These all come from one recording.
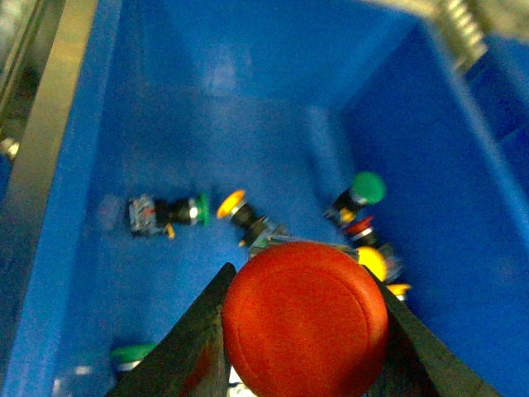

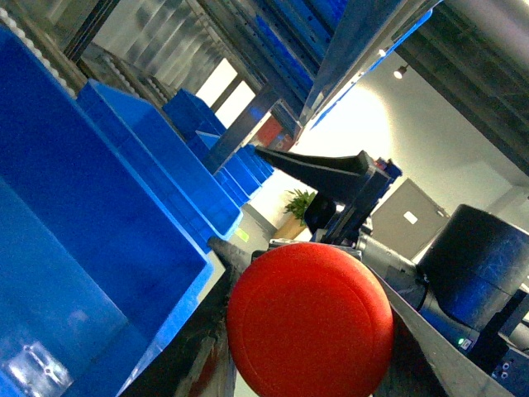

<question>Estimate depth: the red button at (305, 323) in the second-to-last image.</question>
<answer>Somewhere near 72 mm.</answer>
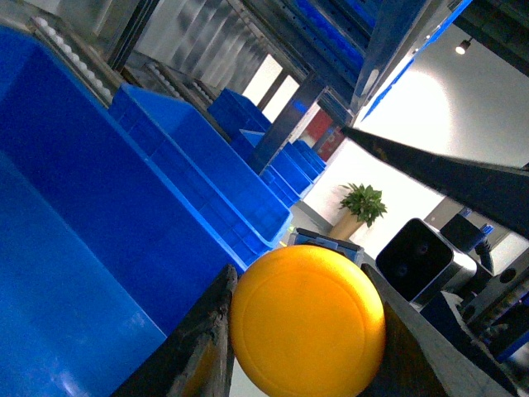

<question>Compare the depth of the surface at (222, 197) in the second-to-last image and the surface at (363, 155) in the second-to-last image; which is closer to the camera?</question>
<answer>That would be the surface at (363, 155) in the second-to-last image.</answer>
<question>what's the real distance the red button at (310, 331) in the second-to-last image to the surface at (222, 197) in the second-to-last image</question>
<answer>Around 925 mm.</answer>
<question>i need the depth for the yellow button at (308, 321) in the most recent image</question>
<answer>I'd estimate 78 mm.</answer>
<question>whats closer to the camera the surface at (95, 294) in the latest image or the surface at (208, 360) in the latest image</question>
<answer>Going with the surface at (208, 360) in the latest image.</answer>
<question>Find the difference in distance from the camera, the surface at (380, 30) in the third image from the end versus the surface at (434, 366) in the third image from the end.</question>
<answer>332 mm behind.</answer>
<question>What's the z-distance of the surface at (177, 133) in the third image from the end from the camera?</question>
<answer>The surface at (177, 133) in the third image from the end sits about 397 mm away.</answer>
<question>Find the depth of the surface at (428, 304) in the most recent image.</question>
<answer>Approximately 190 mm.</answer>
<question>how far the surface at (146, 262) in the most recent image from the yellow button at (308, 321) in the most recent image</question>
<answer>449 mm or so.</answer>
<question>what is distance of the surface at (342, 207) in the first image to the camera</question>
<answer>Looks like 376 mm.</answer>
